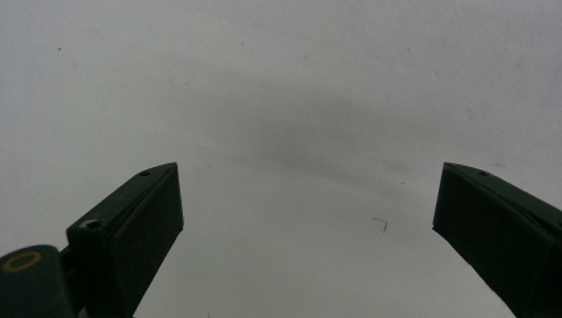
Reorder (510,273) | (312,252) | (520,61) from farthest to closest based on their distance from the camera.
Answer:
(312,252)
(520,61)
(510,273)

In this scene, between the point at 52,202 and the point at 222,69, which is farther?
the point at 52,202

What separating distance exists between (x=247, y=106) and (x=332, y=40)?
4.7 centimetres

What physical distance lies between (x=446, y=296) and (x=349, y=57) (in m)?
0.12

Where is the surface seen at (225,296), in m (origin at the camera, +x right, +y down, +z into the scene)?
(-0.030, 0.075, 0.156)

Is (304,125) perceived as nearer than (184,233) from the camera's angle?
Yes

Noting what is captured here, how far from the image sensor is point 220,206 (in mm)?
147

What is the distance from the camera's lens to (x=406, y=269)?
5.23 inches

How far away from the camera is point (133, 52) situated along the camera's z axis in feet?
0.47

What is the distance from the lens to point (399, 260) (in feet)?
0.43

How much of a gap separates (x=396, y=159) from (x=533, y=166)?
0.05 m

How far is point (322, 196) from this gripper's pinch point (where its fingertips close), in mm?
27

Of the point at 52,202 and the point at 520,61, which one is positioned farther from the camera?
the point at 52,202

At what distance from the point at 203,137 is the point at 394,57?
93 mm

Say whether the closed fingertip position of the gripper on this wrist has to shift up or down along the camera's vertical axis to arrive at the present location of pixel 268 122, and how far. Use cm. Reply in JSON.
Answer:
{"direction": "up", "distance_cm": 2.3}

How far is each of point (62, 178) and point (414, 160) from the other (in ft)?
0.62

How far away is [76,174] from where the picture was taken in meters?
0.16

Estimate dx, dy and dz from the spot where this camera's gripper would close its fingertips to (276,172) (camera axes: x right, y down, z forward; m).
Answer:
(-0.011, 0.000, 0.025)

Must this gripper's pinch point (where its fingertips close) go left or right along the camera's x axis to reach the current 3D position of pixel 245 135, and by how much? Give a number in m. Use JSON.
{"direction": "left", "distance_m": 0.025}

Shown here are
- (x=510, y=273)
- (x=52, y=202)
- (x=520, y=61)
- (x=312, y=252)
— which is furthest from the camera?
(x=52, y=202)

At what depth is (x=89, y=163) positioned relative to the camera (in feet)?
0.52

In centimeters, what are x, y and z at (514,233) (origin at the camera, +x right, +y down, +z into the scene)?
(5.3, 1.7, 6.5)

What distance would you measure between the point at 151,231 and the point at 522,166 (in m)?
0.14

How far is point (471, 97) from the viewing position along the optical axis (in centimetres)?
11.5

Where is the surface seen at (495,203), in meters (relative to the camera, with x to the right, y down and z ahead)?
(0.053, 0.011, 0.070)

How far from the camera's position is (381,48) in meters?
0.12

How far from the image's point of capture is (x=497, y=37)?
0.11 metres
